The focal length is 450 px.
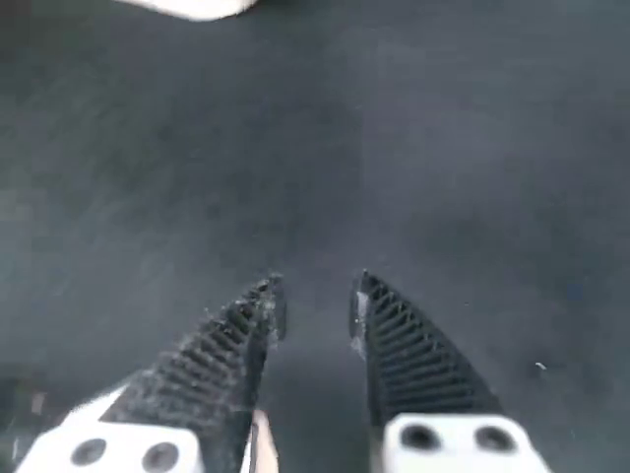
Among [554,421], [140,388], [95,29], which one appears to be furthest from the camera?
[554,421]

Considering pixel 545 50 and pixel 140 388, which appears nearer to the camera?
pixel 140 388

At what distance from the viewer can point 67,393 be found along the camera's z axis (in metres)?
0.227

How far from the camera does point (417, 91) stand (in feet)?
0.673

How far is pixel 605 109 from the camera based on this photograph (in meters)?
0.215

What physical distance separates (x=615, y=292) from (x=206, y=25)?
0.243m

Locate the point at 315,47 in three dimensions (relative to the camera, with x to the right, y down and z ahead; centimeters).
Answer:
(0.3, -8.1, 19.8)

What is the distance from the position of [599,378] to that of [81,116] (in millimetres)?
299

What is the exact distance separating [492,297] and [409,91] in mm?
113

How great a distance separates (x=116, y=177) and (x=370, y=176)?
0.383 ft

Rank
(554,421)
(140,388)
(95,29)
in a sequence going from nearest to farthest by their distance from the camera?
1. (140,388)
2. (95,29)
3. (554,421)

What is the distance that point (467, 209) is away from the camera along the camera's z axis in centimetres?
22.0

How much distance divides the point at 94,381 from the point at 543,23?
275mm

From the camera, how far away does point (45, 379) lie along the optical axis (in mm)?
224

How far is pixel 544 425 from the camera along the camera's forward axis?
0.839ft

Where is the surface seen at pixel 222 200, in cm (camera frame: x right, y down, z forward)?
(-4.0, -1.4, 20.9)

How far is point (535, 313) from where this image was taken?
23.7cm

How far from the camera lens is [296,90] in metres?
0.201

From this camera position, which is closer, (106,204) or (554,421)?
(106,204)

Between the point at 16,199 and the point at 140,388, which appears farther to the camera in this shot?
the point at 16,199

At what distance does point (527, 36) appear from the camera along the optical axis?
0.671 ft

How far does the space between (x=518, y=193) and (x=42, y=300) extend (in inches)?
9.26

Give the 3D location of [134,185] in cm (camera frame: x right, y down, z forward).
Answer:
(-8.0, -2.1, 20.4)
